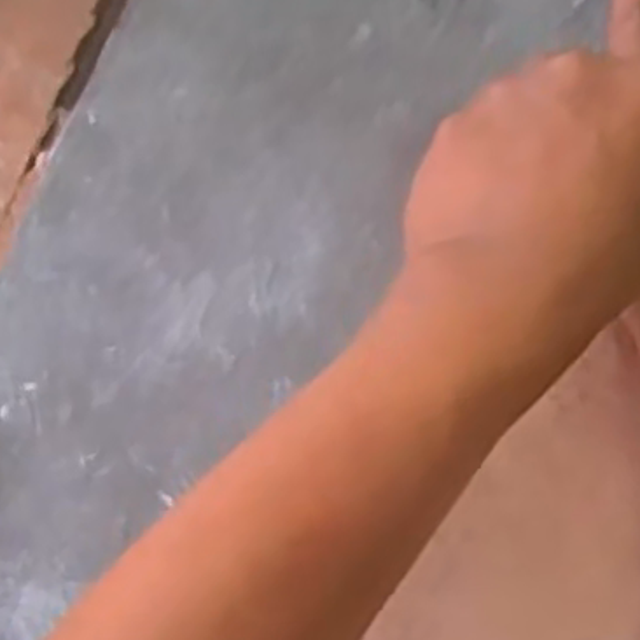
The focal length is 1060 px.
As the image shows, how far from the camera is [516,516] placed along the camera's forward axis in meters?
0.48

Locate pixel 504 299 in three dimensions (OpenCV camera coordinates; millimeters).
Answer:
(55, -5, 341)

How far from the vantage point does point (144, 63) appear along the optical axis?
1.520 feet

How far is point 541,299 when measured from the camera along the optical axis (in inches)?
13.66

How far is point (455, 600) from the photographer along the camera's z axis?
48.2cm

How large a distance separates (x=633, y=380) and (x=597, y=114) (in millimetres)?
146

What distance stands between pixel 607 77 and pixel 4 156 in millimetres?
254

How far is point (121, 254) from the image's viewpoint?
473 millimetres

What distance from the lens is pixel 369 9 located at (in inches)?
18.76

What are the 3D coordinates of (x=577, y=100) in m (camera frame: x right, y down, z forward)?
(0.085, -0.073, 0.383)

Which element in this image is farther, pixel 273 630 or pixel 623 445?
pixel 623 445

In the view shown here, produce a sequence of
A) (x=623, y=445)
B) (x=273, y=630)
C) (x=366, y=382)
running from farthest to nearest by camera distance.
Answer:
(x=623, y=445), (x=366, y=382), (x=273, y=630)

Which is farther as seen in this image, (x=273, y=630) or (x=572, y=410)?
(x=572, y=410)

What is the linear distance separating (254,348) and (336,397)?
17.1cm

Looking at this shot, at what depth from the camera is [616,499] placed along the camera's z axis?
0.48m

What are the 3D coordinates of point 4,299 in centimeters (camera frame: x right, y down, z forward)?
(-14.3, -1.0, 46.8)

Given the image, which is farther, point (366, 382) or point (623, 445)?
point (623, 445)

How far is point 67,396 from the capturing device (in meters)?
0.48

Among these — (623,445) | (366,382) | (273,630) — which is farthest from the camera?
(623,445)

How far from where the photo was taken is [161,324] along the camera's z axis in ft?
1.58

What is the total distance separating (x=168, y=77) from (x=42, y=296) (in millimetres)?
111

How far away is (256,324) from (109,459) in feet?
0.30

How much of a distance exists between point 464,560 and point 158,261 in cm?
19.2
